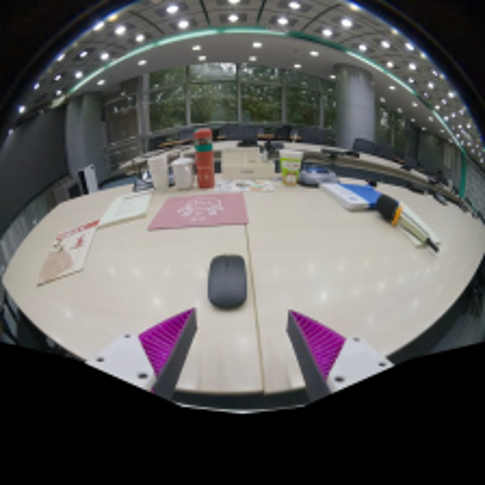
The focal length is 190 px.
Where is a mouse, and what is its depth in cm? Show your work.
Pixel: (228, 282)
Endpoints: (208, 282), (245, 282)
Size in pixels = 245 - 208 = 37 px
True size: about 5.4 cm
Depth = focal length * true size / size in pixels = 190 * 5.4 / 37 = 27.7 cm
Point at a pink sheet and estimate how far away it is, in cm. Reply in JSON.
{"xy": [224, 208], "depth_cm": 52.4}
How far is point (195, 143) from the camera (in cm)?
58.8
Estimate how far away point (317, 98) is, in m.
4.15
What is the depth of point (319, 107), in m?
4.33
